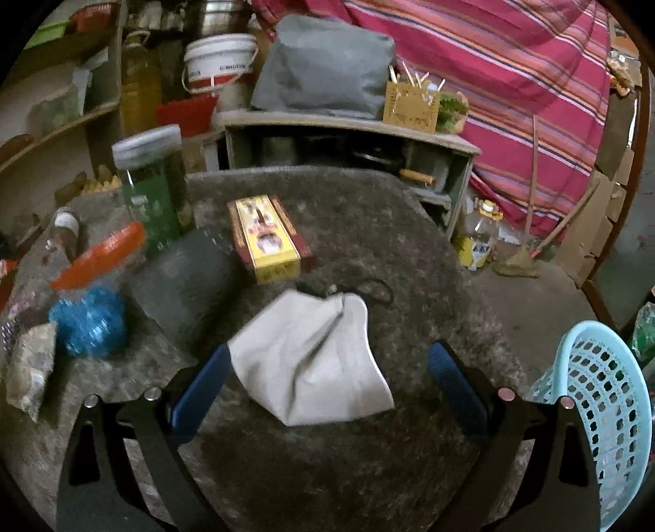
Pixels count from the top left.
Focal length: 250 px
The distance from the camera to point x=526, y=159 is 85.6 cm.
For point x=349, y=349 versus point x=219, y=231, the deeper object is point x=219, y=231.
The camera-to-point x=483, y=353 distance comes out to 15.0 cm.
